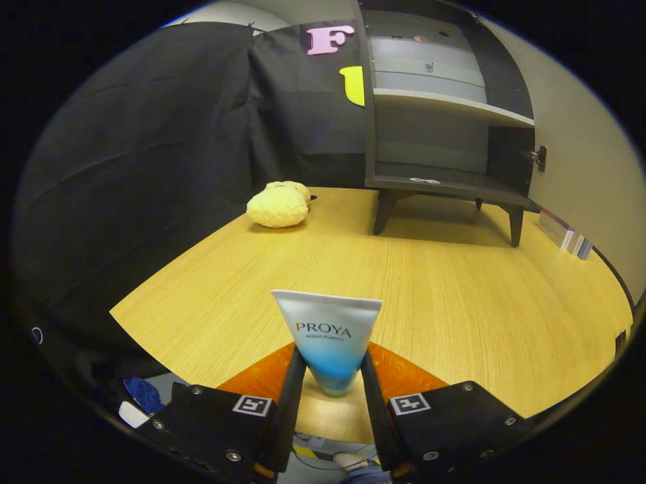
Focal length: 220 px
1. Depth check: which is nearer the camera, the spot at pixel (201, 259) or the wooden table at (438, 296)?
The wooden table at (438, 296) is nearer.
2. Could you estimate how far the small dark grey cabinet at (445, 121) is from the camera?
0.456 m.
3. How far off is the spot at pixel (241, 167) from whoever took this picture?
Somewhere near 0.876 m.
